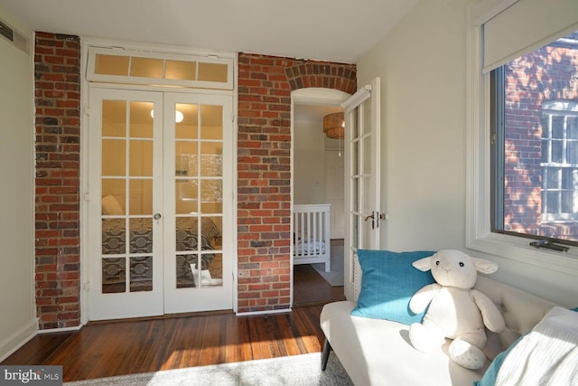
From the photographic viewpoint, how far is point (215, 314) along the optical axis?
103 inches

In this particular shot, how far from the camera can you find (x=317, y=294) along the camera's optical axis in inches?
123

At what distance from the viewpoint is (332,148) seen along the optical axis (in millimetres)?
6324

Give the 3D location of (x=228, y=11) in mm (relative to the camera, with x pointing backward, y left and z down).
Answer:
(-2014, 459, -1387)

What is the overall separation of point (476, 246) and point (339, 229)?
5.02 m

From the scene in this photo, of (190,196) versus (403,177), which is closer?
(403,177)

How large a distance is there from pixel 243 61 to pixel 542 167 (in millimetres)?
2496

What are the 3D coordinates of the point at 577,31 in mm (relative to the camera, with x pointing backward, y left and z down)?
(-1110, -1216, -681)

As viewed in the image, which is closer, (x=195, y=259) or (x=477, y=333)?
(x=477, y=333)

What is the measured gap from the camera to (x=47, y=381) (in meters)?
1.71

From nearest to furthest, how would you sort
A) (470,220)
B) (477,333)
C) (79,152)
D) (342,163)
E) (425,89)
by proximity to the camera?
1. (477,333)
2. (470,220)
3. (425,89)
4. (79,152)
5. (342,163)

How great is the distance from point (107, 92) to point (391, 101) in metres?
2.60

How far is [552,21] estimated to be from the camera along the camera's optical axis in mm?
1149

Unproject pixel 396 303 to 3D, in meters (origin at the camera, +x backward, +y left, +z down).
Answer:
(-1.44, -0.59, 0.60)

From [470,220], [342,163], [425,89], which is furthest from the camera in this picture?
[342,163]

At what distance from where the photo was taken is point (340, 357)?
1437 millimetres

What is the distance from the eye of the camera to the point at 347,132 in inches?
113

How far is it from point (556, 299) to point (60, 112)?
3.61 m

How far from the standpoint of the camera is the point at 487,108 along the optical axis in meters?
1.48

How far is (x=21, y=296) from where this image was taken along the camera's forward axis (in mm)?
2139

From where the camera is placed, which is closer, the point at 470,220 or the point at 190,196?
the point at 470,220

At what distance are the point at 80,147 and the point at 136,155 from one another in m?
0.45

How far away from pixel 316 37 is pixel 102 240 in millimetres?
2735
